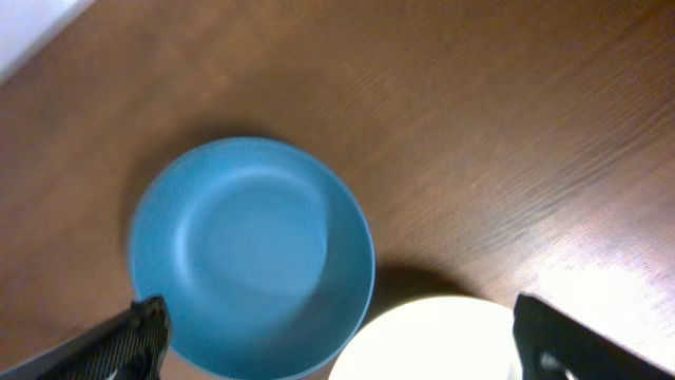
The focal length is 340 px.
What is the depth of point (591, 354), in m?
0.066
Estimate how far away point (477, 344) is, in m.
0.316
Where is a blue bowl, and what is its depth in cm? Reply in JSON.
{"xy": [251, 242], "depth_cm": 32.1}
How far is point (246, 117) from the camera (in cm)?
31.7
